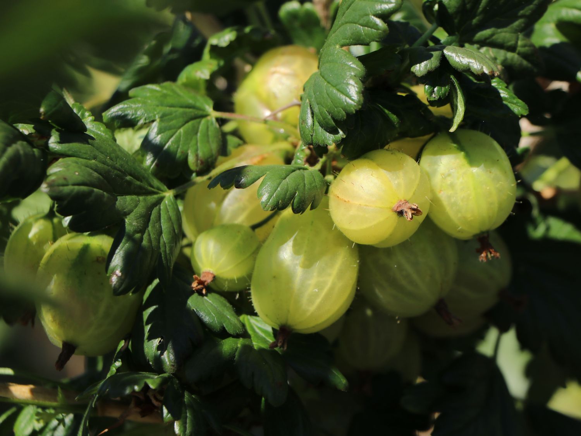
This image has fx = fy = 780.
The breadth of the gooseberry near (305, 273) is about 2 cm.
